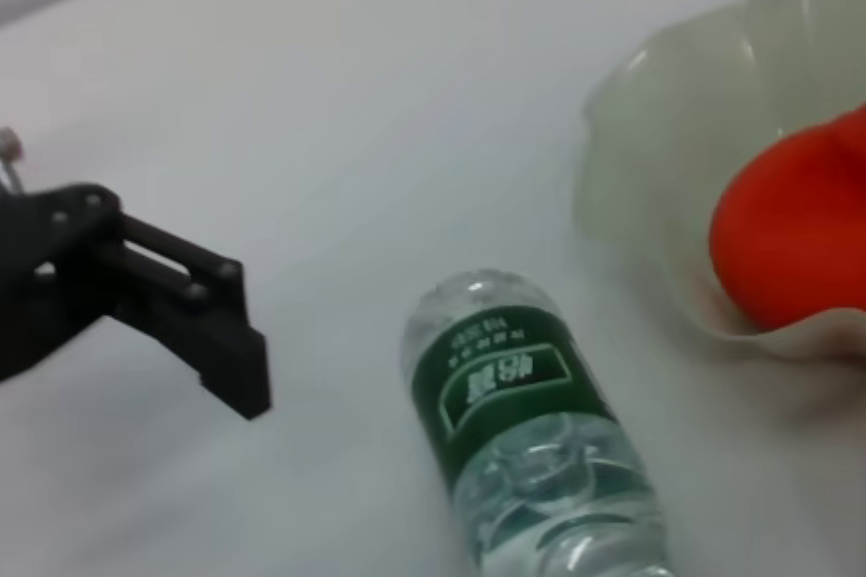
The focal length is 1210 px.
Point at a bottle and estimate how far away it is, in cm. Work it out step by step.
Pixel: (549, 491)
Edge pixels: (475, 565), (647, 482)
Span in the image = √((647 − 475)² + (565 − 482)²) = 191 px
Real span ≈ 5.5 cm
Distance from the camera = focal length × real span / span in the image = 1210 × 5.5 / 191 = 34.8 cm
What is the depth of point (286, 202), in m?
0.570
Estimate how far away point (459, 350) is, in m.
0.389
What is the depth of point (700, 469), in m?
0.413
